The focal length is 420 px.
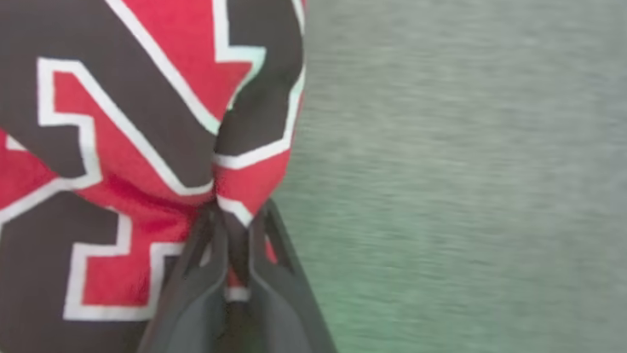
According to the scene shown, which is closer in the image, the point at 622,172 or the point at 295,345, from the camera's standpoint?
the point at 295,345

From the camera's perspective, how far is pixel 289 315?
0.226 feet

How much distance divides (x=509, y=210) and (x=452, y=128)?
1.14 inches

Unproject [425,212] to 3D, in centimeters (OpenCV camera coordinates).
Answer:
(3.2, 1.0, 13.4)

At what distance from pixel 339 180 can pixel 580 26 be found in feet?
0.308

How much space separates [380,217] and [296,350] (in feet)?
0.236

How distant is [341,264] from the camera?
13.0 cm

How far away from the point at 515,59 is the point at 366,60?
0.047 meters

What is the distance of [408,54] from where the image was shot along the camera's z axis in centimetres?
13.5

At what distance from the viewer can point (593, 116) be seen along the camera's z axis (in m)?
0.146

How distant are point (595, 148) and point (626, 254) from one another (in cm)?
3.2

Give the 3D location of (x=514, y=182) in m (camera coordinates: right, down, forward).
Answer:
(0.059, 0.001, 0.140)

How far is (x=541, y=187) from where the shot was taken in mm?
141

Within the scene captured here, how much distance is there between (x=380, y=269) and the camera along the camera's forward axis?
0.432 ft

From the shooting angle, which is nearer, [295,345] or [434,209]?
[295,345]

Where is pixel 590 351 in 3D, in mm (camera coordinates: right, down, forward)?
(79, 50, 143)

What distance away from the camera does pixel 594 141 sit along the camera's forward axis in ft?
0.478

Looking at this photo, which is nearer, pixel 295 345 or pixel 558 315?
pixel 295 345

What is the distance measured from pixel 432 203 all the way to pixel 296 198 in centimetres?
4.0

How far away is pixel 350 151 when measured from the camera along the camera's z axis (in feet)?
0.429

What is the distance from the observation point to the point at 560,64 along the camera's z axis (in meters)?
0.145
